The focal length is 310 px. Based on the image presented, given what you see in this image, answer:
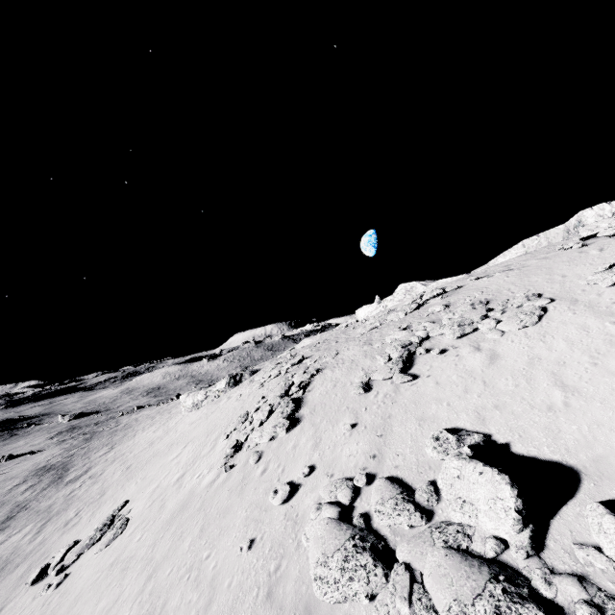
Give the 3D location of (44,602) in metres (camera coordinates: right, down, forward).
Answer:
(-12.33, 13.87, 14.43)

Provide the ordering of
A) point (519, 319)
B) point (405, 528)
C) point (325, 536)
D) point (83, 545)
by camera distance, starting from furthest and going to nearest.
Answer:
point (83, 545)
point (519, 319)
point (325, 536)
point (405, 528)

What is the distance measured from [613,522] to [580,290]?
449 inches

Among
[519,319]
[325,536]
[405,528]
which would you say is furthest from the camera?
[519,319]

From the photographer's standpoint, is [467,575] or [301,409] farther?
[301,409]

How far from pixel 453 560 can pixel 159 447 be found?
29.4 meters

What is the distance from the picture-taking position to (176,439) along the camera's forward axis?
94.3 ft

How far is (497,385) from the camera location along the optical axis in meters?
11.8

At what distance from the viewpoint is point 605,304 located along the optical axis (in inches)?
501

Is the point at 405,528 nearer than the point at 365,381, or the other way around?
the point at 405,528

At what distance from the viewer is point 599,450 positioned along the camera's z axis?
8188mm

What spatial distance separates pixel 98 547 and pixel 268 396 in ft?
41.0

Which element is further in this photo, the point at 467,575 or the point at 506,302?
the point at 506,302

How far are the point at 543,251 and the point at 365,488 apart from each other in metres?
21.0

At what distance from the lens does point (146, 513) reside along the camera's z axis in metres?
17.4

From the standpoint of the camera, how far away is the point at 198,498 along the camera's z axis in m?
15.6

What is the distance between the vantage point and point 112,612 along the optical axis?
38.1 feet

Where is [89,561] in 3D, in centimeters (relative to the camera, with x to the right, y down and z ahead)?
(-1123, 1311, 1586)

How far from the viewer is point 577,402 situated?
9656mm

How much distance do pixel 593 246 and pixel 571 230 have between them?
10.3 m

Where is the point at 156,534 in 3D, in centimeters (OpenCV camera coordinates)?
(-733, 1101, 1490)

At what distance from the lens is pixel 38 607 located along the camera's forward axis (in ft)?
46.9

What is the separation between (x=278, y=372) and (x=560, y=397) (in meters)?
21.4
